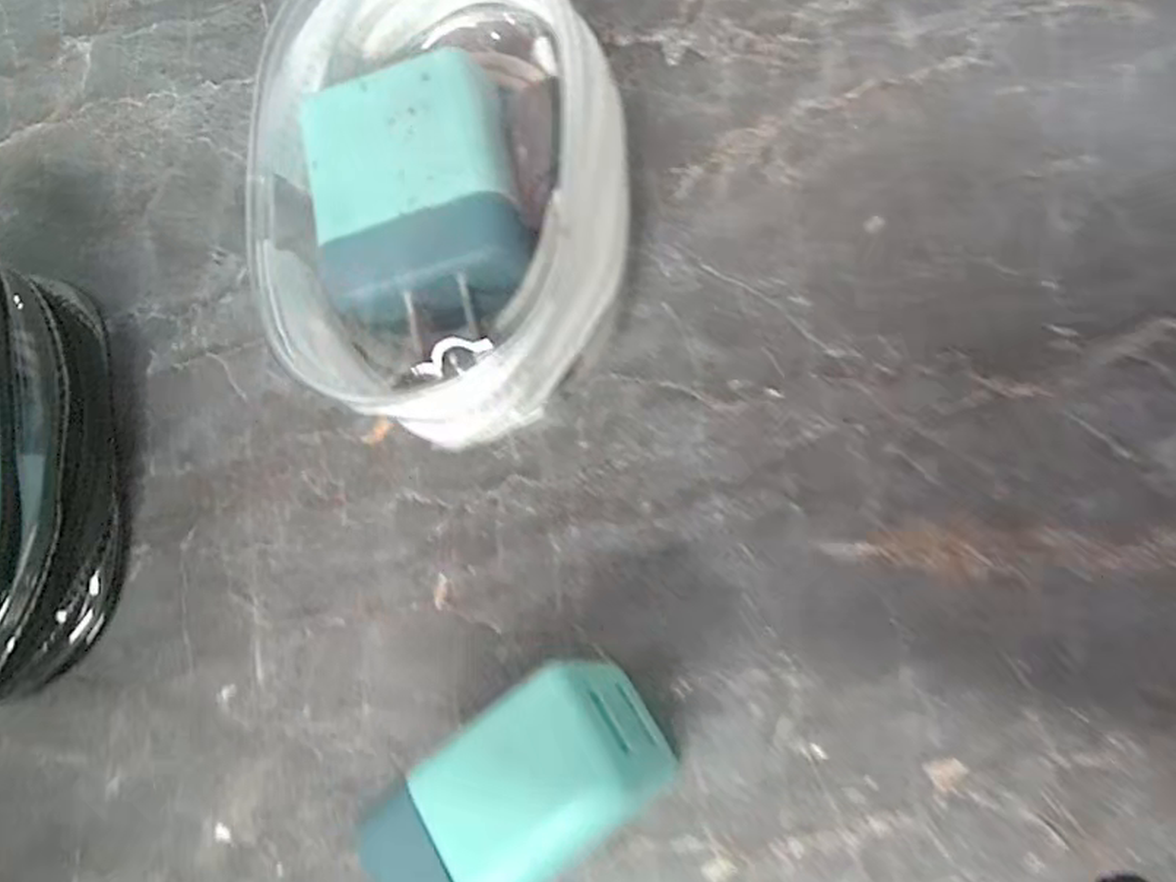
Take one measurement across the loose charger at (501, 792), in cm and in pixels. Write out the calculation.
Actual size: about 2.8 cm
Edges: (454, 735), (565, 871)
Apparent size = sqrt((565 - 454)^2 + (871 - 735)^2) = 176 px
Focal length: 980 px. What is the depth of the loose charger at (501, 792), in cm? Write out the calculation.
Distance from the camera = focal length * actual size / apparent size = 980 * 2.8 / 176 = 15.6 cm
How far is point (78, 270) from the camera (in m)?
0.26
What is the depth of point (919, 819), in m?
0.18
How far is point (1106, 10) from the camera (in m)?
0.21
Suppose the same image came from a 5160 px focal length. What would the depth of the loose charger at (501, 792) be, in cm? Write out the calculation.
Distance from the camera = focal length * actual size / apparent size = 5160 * 2.8 / 176 = 82.1 cm
